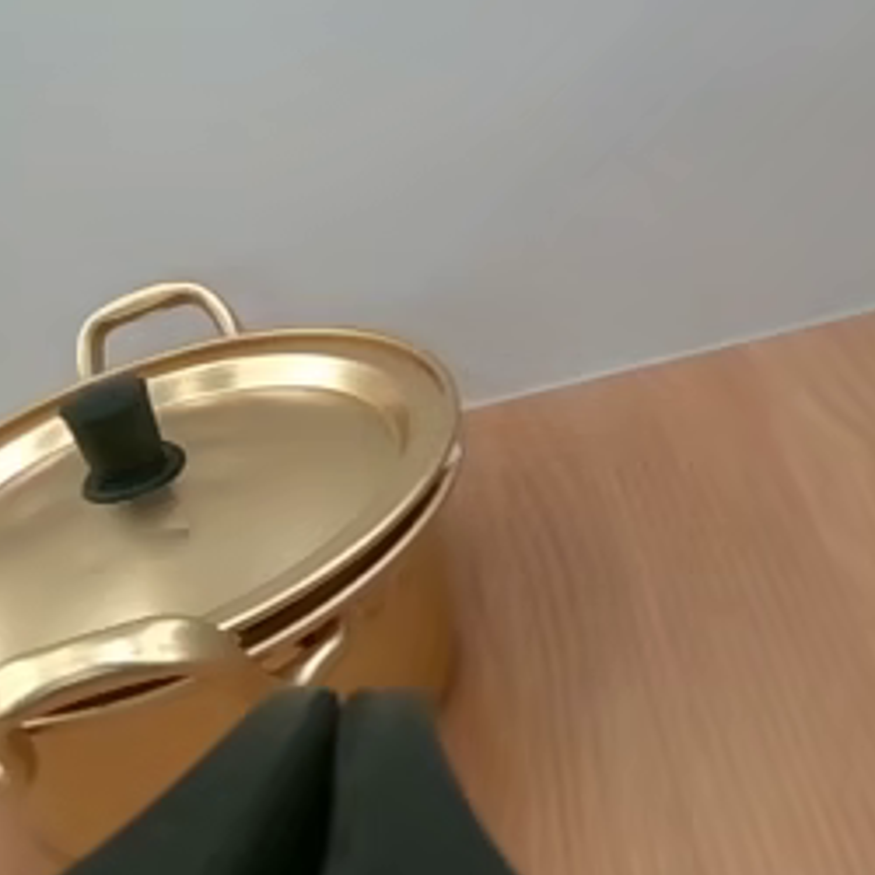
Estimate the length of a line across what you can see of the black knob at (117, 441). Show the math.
Physical span ~ 3.0 cm
Edge pixels: (89, 386), (143, 492)
Apparent span = sqrt((143 - 89)**2 + (492 - 386)**2) = 119 px
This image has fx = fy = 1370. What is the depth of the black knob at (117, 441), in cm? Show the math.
Distance from the camera = focal length * physical span / apparent span = 1370 * 3.0 / 119 = 34.5 cm
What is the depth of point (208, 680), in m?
0.286
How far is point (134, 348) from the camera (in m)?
0.499
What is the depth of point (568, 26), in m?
0.447
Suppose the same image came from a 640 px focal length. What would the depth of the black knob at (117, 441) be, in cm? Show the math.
Distance from the camera = focal length * physical span / apparent span = 640 * 3.0 / 119 = 16.1 cm
